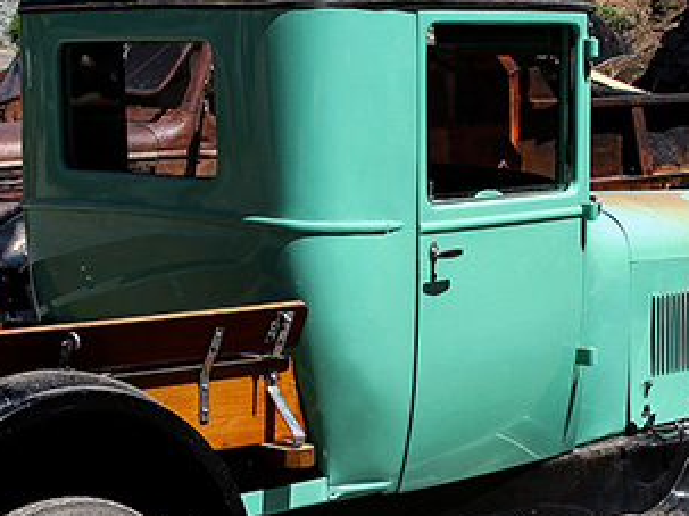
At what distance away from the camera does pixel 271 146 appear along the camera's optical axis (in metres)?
4.56

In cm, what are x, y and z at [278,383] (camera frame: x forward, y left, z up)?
(464, 18, -33)

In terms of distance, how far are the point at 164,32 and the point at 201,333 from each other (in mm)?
903

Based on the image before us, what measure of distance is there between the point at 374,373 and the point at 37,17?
1.49m

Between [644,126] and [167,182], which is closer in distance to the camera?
[167,182]

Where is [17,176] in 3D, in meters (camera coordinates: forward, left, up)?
(10.17, 1.91, 0.48)

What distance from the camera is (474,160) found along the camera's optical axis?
5014 mm

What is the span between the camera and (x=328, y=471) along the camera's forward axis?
4.75 m

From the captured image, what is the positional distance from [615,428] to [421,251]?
116cm

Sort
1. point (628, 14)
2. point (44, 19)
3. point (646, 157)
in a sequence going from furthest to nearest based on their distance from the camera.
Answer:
point (628, 14) → point (646, 157) → point (44, 19)

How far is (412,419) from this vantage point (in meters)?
4.82

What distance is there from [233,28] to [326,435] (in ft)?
3.66

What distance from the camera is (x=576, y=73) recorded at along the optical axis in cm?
518

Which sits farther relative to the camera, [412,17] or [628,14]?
[628,14]

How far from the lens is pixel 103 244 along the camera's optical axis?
5090 millimetres

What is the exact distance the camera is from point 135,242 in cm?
498

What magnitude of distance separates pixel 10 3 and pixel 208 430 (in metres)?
43.5

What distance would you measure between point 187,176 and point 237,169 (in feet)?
0.96

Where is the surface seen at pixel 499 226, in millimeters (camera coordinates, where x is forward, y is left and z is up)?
(4917, -435, 89)

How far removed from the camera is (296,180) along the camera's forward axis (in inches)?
179

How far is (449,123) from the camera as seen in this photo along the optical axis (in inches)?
193

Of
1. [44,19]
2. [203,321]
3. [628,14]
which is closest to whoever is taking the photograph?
[203,321]

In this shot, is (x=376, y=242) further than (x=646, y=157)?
No
